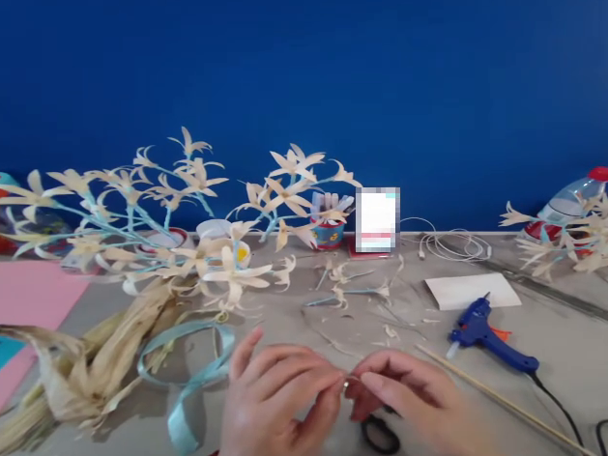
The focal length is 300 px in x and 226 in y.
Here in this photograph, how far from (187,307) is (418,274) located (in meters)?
0.378

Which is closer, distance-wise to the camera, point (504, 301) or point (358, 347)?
point (358, 347)

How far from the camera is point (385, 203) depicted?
1.680ft

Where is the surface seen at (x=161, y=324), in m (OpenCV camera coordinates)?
(-0.195, 0.180, 0.451)

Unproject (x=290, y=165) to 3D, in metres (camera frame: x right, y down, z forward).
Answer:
(-0.014, -0.097, 0.357)

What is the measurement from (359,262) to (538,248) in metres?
0.310

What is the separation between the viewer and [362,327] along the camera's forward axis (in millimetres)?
434

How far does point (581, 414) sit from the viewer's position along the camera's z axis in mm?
323

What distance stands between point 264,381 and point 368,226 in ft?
1.158

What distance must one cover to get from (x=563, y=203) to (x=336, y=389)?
554 mm

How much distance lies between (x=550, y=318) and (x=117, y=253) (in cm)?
60.0

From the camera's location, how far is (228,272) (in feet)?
0.813

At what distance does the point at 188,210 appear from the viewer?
20.51 inches

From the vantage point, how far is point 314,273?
52.7 centimetres

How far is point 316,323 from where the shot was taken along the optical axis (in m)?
0.445

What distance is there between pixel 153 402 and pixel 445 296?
1.400 feet

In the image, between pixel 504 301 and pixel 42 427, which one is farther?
pixel 504 301

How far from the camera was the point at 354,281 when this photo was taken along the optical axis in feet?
1.654

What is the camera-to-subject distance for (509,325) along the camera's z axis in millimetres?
426

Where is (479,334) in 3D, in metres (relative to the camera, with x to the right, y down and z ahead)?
(0.244, 0.196, 0.394)
